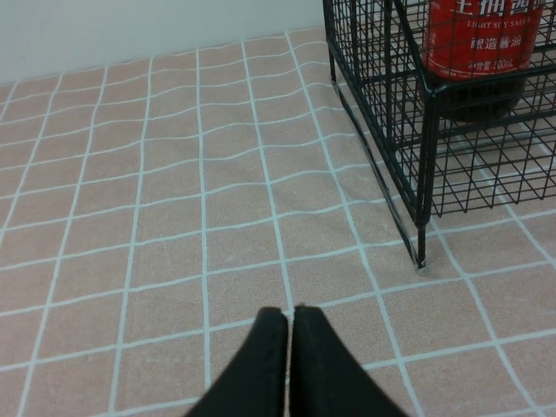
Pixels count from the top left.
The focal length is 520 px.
depth difference (the point at (179, 220) farther than the point at (180, 298)): 5 centimeters
